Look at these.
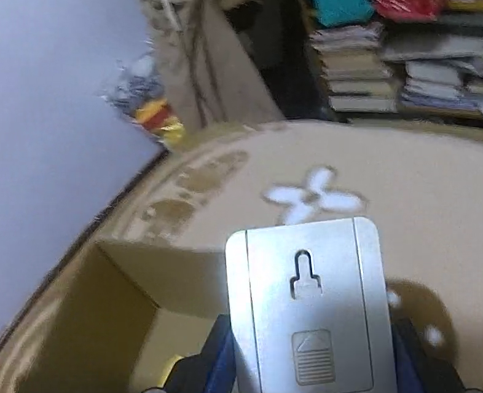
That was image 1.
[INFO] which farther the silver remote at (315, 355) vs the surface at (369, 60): surface at (369, 60)
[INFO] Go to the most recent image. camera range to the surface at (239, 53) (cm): 108.7
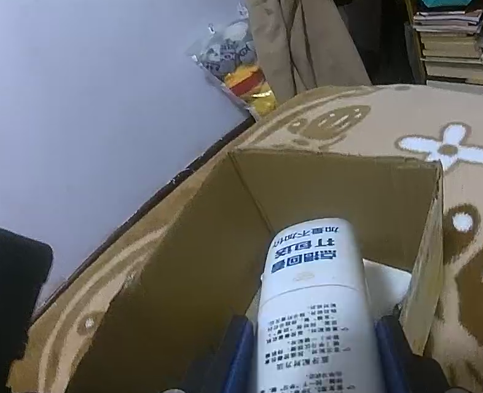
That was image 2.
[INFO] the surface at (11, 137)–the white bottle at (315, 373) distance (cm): 116.1
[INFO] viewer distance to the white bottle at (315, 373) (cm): 9.0
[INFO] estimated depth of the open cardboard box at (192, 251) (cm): 24.0
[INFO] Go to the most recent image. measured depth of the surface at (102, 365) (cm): 18.7
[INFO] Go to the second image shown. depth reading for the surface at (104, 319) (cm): 18.9
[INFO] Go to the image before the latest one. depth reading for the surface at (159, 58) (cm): 112.9
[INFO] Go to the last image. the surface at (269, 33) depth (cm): 107.0
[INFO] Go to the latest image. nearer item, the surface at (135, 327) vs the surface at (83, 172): surface at (135, 327)
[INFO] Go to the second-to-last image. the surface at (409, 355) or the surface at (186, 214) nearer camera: surface at (409, 355)
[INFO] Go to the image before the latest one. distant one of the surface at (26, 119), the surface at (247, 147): surface at (26, 119)
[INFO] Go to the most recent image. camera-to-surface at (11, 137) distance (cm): 97.6
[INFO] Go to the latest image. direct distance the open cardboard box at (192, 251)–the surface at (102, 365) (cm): 9.2
